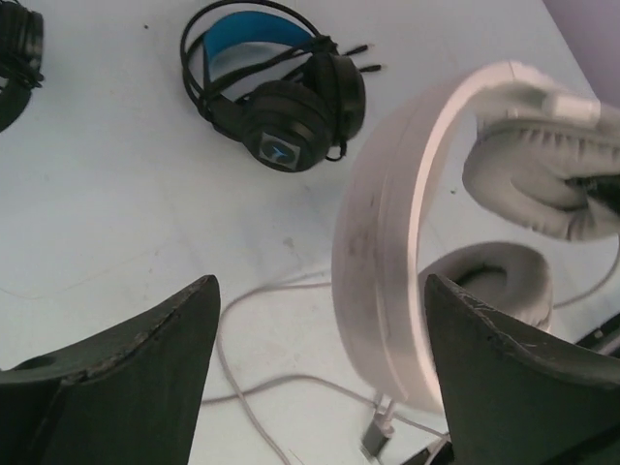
Which has more distance from the camera: the white headset at column 380, row 253 or the spot at column 589, row 342?
=> the spot at column 589, row 342
Estimate how far from the lens the spot at column 50, row 135 is. In millimeters, please. A rough figure will do. Don't use digits.
=> four hundred thirty-one millimetres
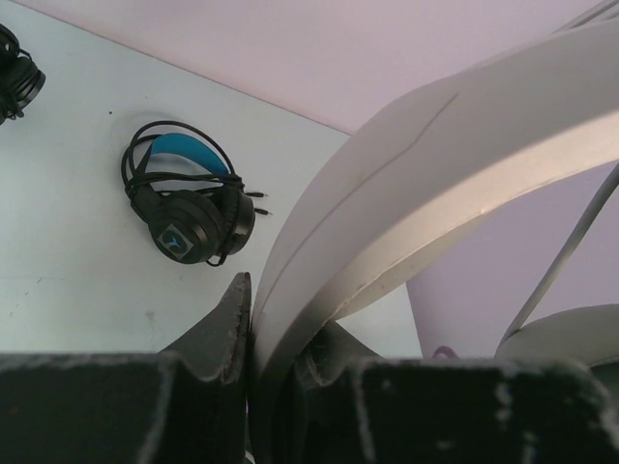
Which has more distance from the camera: the blue headband at column 187, row 207 or the spot at column 209, row 91?
=> the spot at column 209, row 91
Estimate how far from the lens the spot at column 568, row 399 is. In millimeters, please. A rough figure will do. Don't use digits.
=> thirty-five millimetres
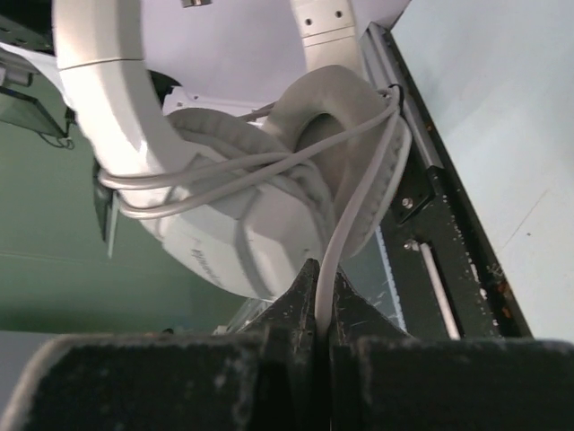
Which has more distance from the camera: the ear cups at column 237, row 206 or the spot at column 410, row 76?
=> the spot at column 410, row 76
Estimate how far from the lens the spot at column 82, row 321 is. In millimeters, please. A rough figure will do. Don't use digits.
=> one thousand eight hundred thirty-seven millimetres
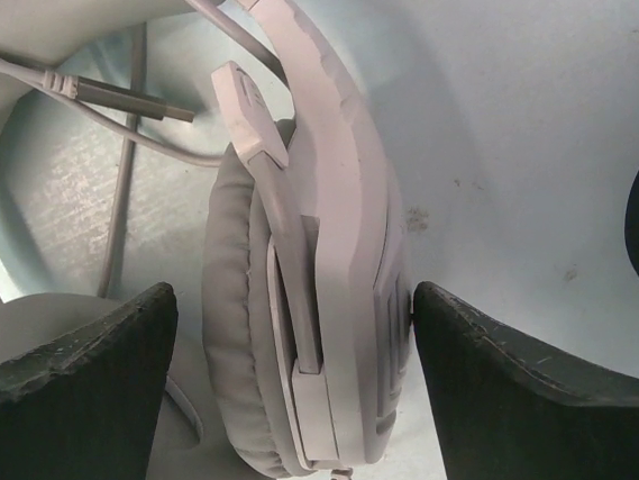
Which has more distance from the camera: the spot at column 371, row 449 or the spot at column 374, row 6?
=> the spot at column 374, row 6
Estimate how far from the lens the spot at column 358, row 441 is. In millimeters, please. A rough figure will do. Don't use digits.
=> one hundred twenty-five millimetres
